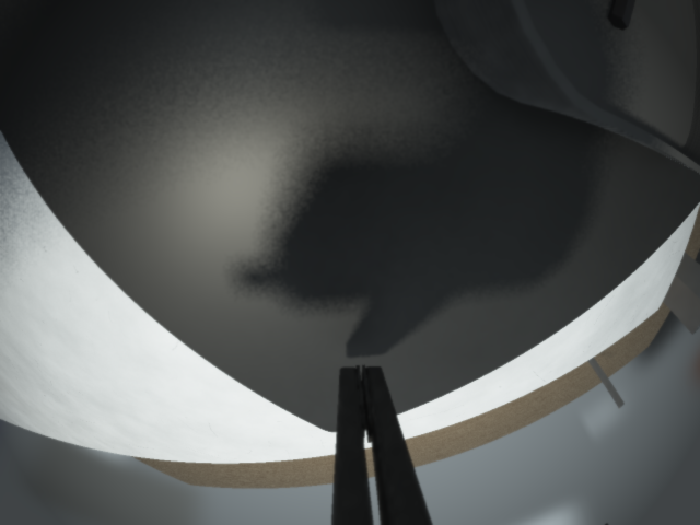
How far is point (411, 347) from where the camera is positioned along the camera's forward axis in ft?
0.425

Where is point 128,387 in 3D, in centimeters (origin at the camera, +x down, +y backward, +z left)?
(8.3, -13.4, 14.6)

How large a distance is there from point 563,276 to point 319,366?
0.134 metres

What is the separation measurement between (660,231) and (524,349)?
14.0cm

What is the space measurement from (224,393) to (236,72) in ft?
0.504

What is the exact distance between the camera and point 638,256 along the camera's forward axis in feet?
0.403

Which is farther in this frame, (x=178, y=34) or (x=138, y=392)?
(x=138, y=392)

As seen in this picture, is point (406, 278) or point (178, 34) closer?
point (178, 34)

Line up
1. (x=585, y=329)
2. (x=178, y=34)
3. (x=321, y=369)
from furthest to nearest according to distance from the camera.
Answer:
(x=585, y=329) > (x=321, y=369) > (x=178, y=34)

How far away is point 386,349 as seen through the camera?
12.8 cm

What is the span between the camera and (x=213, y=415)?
15.4cm

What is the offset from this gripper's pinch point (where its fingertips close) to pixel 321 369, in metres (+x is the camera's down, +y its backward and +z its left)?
(0.003, -0.014, 0.019)

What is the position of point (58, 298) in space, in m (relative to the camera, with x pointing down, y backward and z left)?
(0.019, -0.091, 0.152)

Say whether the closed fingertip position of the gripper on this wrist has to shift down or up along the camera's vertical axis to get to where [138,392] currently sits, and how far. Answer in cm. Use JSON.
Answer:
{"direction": "down", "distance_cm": 3.7}

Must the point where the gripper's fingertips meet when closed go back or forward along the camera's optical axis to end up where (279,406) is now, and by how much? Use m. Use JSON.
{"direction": "forward", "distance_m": 0.033}

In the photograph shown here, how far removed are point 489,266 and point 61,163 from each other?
173 mm

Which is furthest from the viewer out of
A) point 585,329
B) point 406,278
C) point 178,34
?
point 585,329

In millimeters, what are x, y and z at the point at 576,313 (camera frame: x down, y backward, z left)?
(33, -140, -147)

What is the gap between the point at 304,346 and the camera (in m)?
0.120

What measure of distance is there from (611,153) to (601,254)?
59mm

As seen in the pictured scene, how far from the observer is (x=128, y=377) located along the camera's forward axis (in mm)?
128

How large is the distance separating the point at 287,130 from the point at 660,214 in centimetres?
22.8

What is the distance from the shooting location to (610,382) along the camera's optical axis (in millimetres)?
1561

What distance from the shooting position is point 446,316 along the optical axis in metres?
0.121

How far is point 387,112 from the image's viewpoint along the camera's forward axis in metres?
0.072

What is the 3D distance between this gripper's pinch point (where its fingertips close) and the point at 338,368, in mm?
18
